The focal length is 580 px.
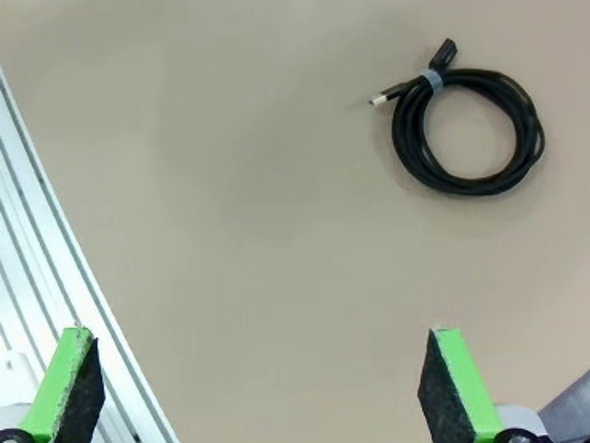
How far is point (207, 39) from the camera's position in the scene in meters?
0.51

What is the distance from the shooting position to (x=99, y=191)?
0.48m

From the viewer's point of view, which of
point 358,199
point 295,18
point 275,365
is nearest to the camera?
point 275,365

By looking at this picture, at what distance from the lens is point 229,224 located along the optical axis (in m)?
0.47

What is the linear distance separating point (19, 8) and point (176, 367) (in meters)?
0.41

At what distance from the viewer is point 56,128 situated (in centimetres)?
49.6

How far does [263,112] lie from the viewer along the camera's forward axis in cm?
49.0

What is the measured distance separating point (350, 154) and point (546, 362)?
23.4 centimetres

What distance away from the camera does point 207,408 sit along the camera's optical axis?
1.405ft

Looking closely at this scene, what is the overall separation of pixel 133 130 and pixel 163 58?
7.6cm

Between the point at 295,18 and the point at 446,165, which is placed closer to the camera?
the point at 446,165

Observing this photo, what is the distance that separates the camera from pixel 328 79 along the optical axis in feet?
1.62

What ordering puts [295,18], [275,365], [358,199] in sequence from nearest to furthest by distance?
[275,365]
[358,199]
[295,18]

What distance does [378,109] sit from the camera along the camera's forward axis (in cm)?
48.6

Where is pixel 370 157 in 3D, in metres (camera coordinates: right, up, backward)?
(0.063, 0.052, -0.475)

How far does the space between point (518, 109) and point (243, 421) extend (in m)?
0.34

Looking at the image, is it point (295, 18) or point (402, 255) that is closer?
point (402, 255)

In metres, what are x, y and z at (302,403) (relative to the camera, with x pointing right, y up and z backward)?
(0.008, -0.139, -0.427)

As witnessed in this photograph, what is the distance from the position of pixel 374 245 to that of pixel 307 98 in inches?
5.50

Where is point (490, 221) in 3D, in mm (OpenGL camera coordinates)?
(160, -1, -457)

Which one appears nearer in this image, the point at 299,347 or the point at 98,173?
the point at 299,347

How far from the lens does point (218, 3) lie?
0.52 metres

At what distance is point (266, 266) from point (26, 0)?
1.264 ft
